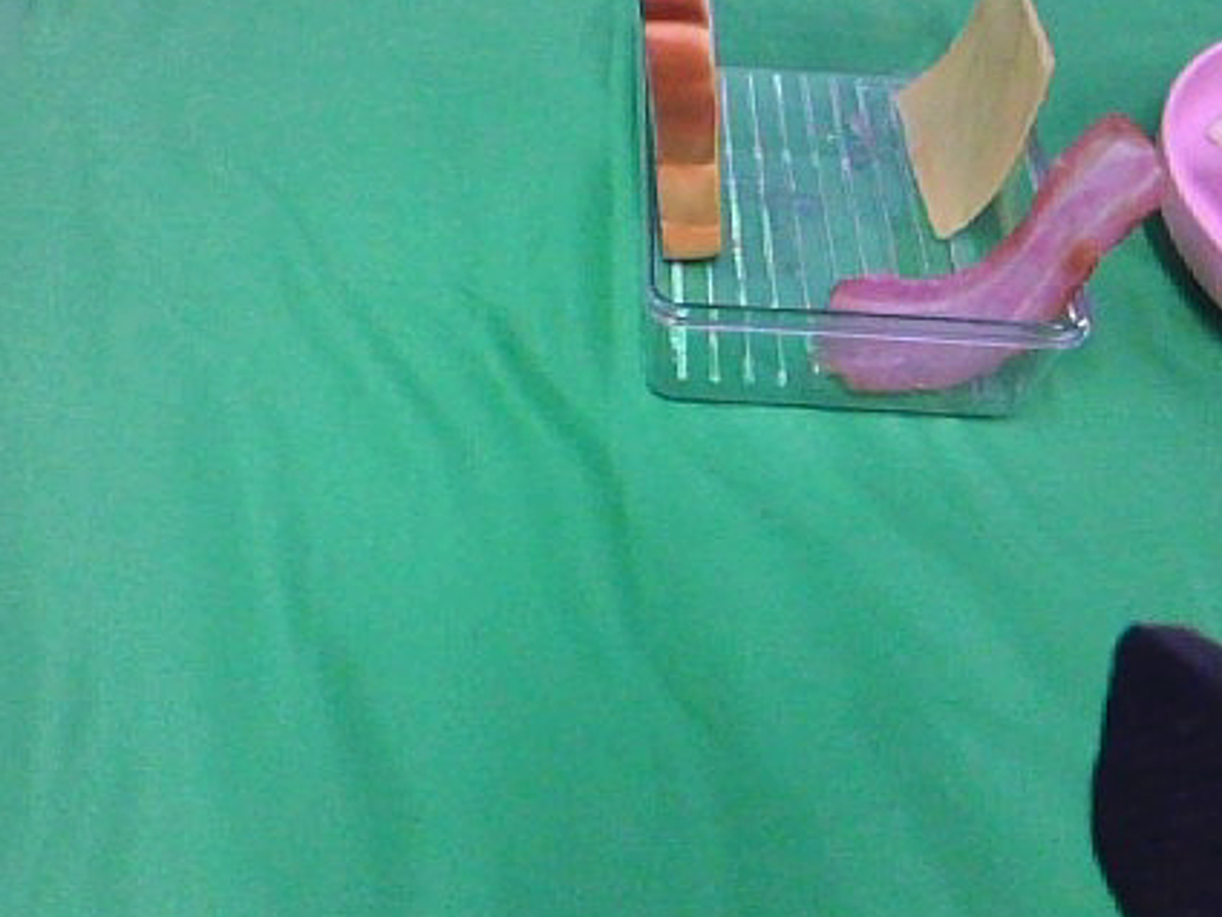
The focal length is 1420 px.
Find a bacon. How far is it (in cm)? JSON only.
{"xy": [1111, 180], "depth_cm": 42.8}
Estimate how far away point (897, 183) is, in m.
0.537
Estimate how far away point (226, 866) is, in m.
0.359
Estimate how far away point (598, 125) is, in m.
0.550
